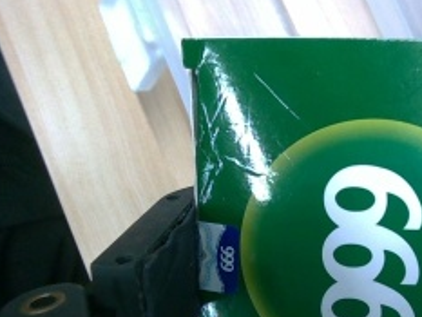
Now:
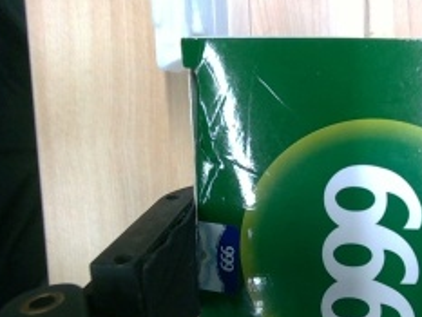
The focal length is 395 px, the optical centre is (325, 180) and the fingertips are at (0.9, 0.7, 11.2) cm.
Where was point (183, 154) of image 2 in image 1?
[181, 159]
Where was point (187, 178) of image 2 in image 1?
[187, 179]
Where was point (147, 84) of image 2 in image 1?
[125, 107]
